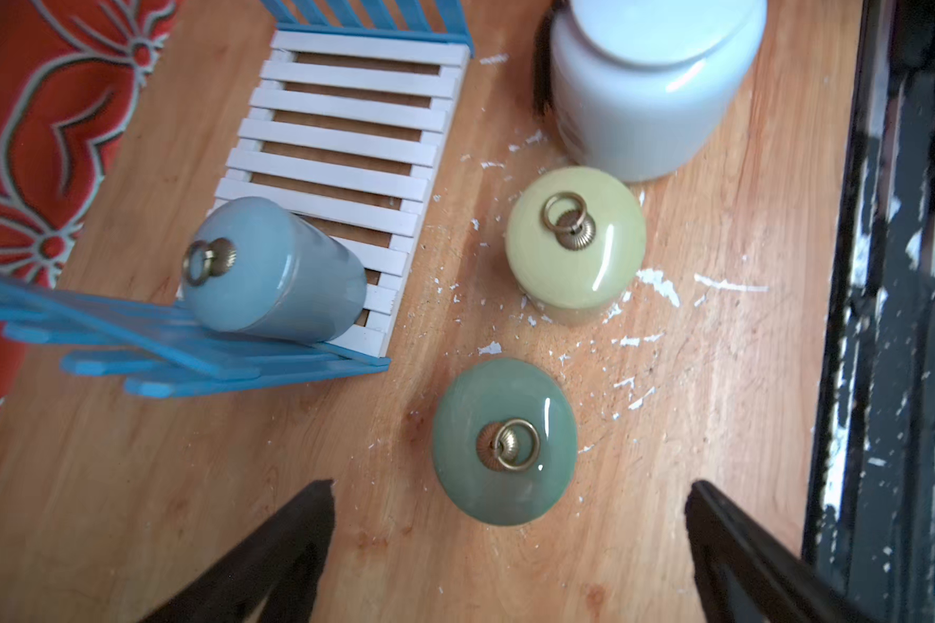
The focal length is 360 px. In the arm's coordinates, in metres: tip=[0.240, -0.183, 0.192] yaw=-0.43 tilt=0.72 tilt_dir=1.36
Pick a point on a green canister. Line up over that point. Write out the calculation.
Green canister: at (504, 426)
Going straight down, the gripper lands at: (535, 445)
Offset right in the picture ≈ -0.016 m
Offset up in the picture ≈ 0.008 m
Picture right, in the arm's axes = (cos(yaw), sin(yaw)) = (cos(-0.43), sin(-0.43)) = (0.909, -0.417)
Picture up, in the arm's axes = (-sin(yaw), cos(yaw)) = (0.417, 0.909)
Move = offset right · picture right + offset up · picture up = -0.016 · (0.909, -0.417) + 0.008 · (0.417, 0.909) = (-0.011, 0.014) m
New position = tip + move = (0.240, -0.183) + (-0.011, 0.014) = (0.229, -0.169) m
Distance to move = √((-0.011)² + 0.014²) = 0.018 m
Lined up before moving (within 0.02 m)? 0.018 < 0.02, so yes
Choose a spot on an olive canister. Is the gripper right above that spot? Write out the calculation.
Olive canister: at (578, 228)
Going straight down, the gripper lands at: (535, 445)
Offset right in the picture ≈ 0.025 m
Offset up in the picture ≈ 0.104 m
Picture right, in the arm's axes = (cos(yaw), sin(yaw)) = (cos(-0.43), sin(-0.43)) = (0.909, -0.417)
Picture up, in the arm's axes = (-sin(yaw), cos(yaw)) = (0.417, 0.909)
Move = offset right · picture right + offset up · picture up = 0.025 · (0.909, -0.417) + 0.104 · (0.417, 0.909) = (0.066, 0.084) m
New position = tip + move = (0.240, -0.183) + (0.066, 0.084) = (0.306, -0.099) m
Distance to move = √(0.066² + 0.084²) = 0.107 m
Lined up (within 0.02 m)? 0.107 ≥ 0.02, so no
